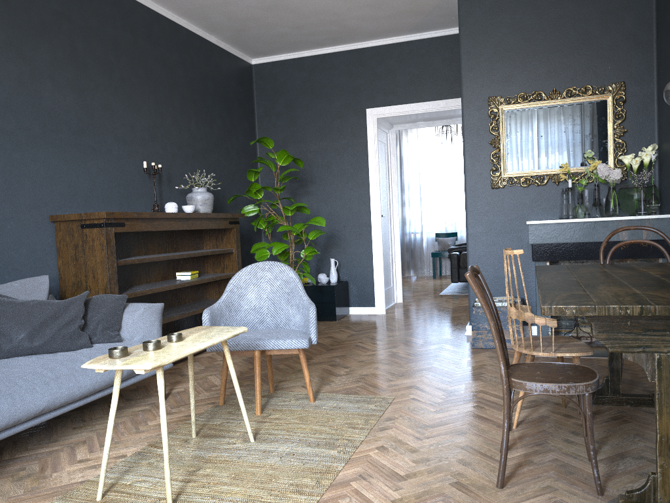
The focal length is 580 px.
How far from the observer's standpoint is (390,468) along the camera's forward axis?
2381mm

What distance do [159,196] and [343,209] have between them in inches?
88.4

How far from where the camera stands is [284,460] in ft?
8.24

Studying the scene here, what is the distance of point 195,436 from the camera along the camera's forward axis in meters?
2.85

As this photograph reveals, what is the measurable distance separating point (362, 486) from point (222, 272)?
3602 mm

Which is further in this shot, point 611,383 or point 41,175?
point 41,175

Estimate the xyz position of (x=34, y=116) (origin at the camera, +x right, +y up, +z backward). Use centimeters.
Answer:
(-195, 93, -376)

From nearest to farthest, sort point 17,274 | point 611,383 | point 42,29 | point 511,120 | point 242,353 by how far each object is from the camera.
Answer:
point 611,383
point 242,353
point 17,274
point 42,29
point 511,120

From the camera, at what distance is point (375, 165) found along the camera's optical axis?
6.39 metres

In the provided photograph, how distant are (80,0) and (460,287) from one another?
6.30 metres

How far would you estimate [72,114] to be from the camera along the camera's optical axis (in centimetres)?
409

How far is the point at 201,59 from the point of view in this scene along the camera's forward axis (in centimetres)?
574

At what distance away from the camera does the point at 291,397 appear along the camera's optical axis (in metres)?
3.44

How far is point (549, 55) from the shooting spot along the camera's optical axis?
4.74m

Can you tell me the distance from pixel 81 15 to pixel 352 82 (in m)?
3.04

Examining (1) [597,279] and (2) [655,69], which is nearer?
(1) [597,279]

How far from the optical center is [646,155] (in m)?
4.37

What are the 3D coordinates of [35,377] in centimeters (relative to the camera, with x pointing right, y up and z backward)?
(-136, -53, -264)

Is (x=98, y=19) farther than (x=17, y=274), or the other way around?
(x=98, y=19)

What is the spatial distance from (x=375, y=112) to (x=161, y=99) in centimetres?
234

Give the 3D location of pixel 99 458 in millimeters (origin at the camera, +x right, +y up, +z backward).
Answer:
(-1075, -902, -2645)

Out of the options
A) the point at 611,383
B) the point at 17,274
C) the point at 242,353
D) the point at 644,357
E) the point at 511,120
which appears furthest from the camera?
the point at 511,120

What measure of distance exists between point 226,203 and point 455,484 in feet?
14.7
